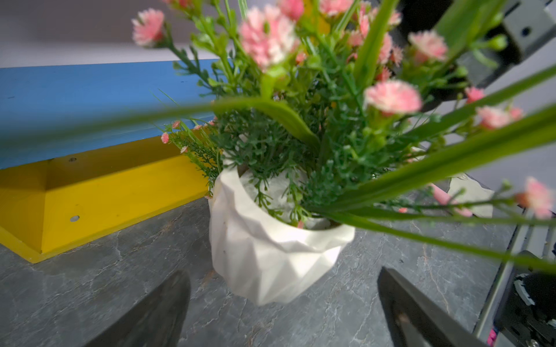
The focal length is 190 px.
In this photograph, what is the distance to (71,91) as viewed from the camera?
0.812ft

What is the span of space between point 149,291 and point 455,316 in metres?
0.408

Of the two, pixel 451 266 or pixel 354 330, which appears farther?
pixel 451 266

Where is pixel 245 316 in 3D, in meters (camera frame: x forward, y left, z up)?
(0.233, 0.041, -0.163)

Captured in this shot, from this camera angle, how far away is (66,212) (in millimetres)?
271

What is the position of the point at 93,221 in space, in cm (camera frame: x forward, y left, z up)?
(27.1, 26.0, -6.5)

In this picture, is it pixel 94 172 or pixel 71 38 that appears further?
pixel 71 38

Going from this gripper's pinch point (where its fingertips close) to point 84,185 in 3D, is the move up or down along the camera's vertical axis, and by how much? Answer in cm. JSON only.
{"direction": "up", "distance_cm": 2.9}

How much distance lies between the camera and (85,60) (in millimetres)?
433

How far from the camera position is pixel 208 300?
0.238 meters

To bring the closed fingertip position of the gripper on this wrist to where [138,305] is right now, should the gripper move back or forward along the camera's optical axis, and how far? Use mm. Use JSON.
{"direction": "back", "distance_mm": 25}

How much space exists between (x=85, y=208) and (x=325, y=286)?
35.8 centimetres

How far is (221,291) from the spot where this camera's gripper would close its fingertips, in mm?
192

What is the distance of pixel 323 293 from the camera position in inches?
10.41

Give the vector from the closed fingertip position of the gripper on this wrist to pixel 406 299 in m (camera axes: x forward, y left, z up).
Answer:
(-0.020, -0.049, 0.004)

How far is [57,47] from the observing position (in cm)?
39.8

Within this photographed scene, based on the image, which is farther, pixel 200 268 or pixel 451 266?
pixel 451 266

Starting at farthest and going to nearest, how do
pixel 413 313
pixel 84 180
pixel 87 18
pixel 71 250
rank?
pixel 87 18
pixel 84 180
pixel 71 250
pixel 413 313

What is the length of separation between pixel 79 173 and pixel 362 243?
478 millimetres

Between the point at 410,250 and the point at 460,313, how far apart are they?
9.1cm

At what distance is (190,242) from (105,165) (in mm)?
208

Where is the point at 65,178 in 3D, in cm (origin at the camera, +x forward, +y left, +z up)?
(30.7, 33.8, -1.2)

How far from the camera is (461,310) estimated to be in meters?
0.278

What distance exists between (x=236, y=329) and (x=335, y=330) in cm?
11.9

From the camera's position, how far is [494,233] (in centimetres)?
38.9

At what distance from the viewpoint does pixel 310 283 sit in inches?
4.00

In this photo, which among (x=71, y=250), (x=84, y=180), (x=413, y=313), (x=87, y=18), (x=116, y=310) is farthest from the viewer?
(x=87, y=18)
